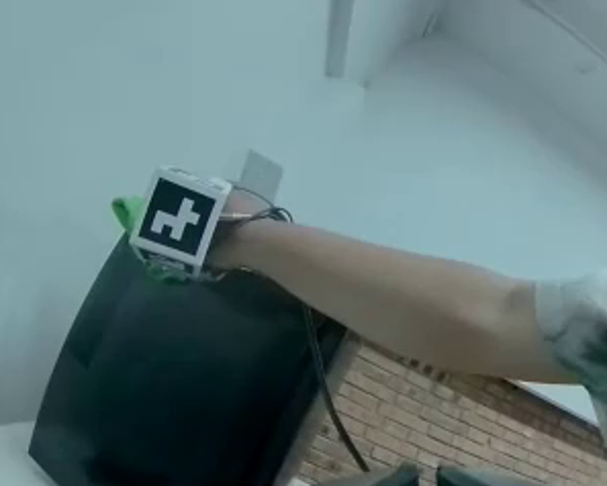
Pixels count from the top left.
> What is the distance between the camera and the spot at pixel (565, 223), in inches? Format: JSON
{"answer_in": 47}
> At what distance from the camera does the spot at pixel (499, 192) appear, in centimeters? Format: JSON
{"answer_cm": 128}
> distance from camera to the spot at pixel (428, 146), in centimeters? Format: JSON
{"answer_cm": 139}
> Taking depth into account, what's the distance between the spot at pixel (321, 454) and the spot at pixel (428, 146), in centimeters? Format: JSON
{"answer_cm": 144}
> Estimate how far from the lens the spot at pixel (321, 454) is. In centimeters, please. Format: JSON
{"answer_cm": 105}
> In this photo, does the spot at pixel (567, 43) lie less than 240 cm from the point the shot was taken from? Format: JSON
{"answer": true}
